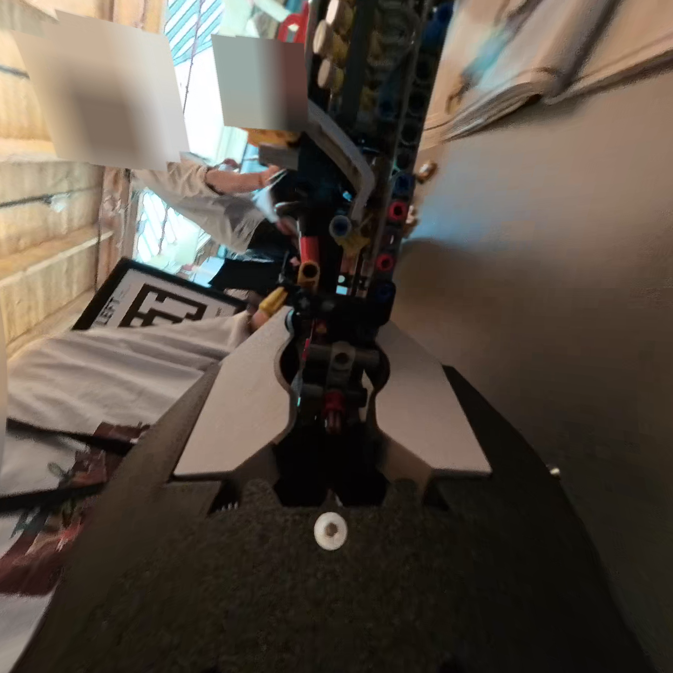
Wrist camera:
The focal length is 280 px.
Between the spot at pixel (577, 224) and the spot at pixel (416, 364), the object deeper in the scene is the spot at pixel (577, 224).
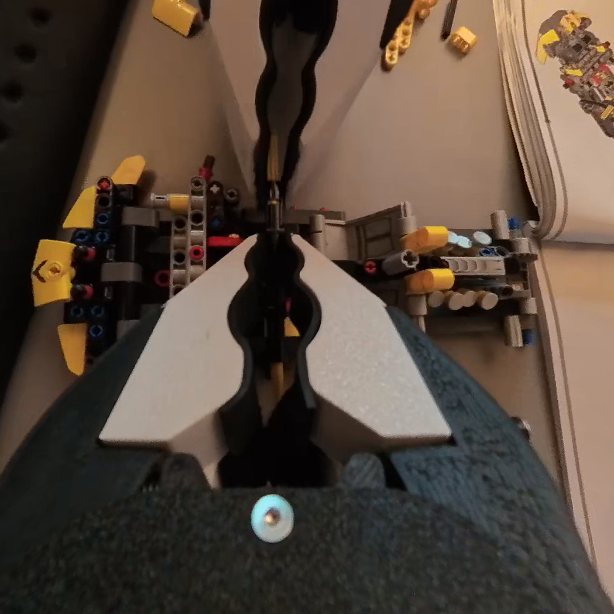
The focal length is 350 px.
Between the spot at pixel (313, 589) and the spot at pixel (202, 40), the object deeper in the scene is the spot at pixel (202, 40).
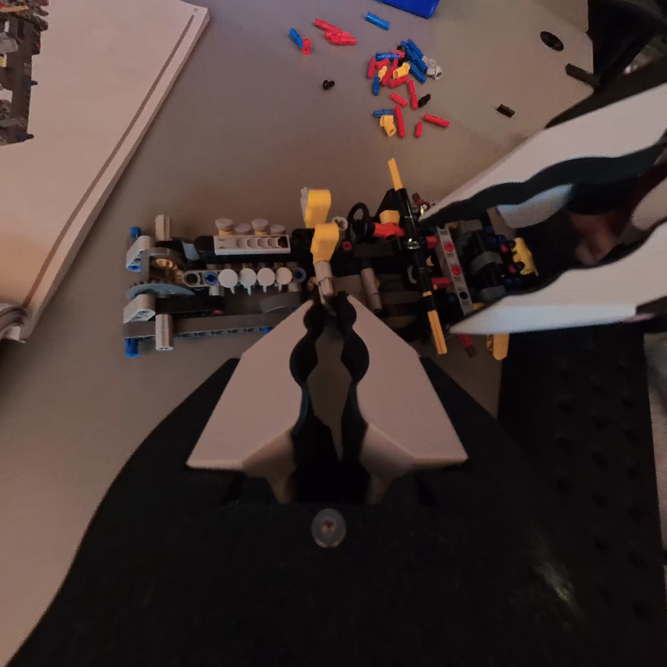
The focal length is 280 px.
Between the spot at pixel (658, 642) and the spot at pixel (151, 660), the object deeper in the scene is the spot at pixel (658, 642).
